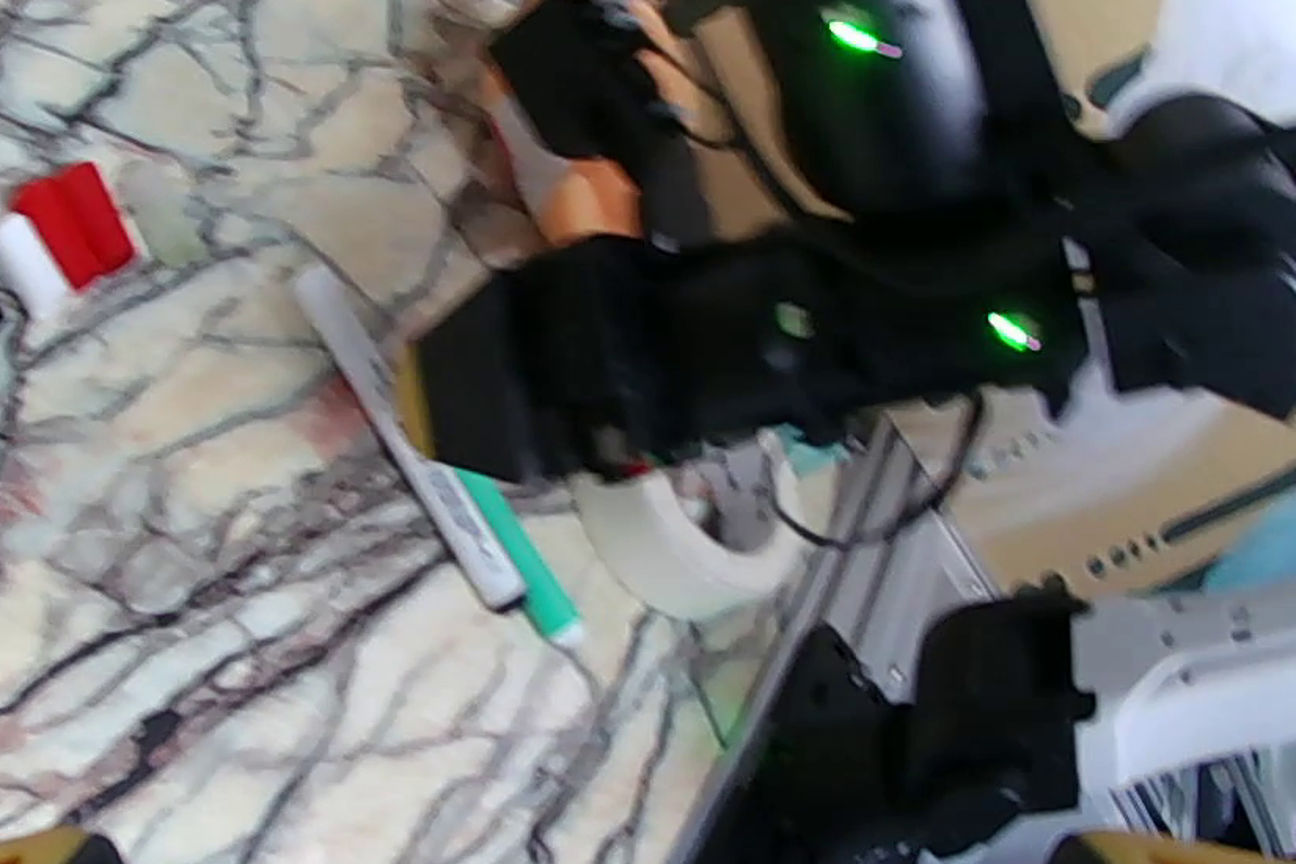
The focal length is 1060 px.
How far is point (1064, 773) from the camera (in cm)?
32.9
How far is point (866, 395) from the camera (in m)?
0.267
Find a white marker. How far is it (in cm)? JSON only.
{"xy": [321, 296], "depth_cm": 38.3}
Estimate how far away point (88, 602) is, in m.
0.269
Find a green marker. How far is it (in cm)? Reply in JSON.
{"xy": [550, 613], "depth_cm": 37.9}
